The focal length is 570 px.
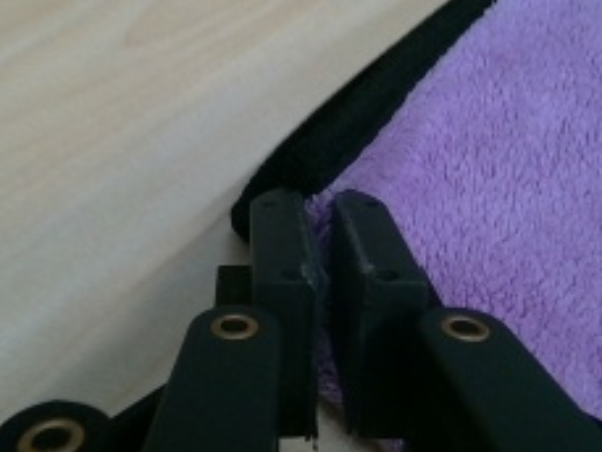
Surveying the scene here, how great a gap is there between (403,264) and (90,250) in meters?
0.067

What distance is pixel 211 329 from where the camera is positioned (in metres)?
0.070

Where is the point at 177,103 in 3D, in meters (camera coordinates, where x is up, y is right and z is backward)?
(0.030, -0.030, -0.135)

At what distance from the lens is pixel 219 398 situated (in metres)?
0.059

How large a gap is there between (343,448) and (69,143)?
0.086 metres

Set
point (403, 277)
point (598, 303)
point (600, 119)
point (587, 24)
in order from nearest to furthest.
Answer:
point (403, 277), point (598, 303), point (600, 119), point (587, 24)

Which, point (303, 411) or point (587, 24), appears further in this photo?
point (587, 24)

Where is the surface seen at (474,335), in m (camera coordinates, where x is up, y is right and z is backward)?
(-0.013, 0.021, -0.072)

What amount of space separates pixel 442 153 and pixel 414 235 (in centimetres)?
2.2

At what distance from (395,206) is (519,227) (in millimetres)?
24

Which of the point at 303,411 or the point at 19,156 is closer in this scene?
the point at 303,411

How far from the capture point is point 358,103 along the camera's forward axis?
0.397ft

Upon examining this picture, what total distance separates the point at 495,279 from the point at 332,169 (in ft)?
0.117

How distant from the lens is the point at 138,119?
0.429 ft

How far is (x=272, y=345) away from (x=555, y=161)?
0.084 meters

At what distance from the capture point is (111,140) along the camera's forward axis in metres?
0.127

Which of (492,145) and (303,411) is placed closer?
(303,411)

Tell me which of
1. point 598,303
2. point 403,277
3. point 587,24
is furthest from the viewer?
point 587,24

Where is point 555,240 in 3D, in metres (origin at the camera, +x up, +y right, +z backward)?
(-0.003, 0.048, -0.110)

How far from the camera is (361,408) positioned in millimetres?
80

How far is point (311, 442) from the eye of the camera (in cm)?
8.9

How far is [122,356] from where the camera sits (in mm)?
107

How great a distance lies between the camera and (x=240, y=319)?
0.073m
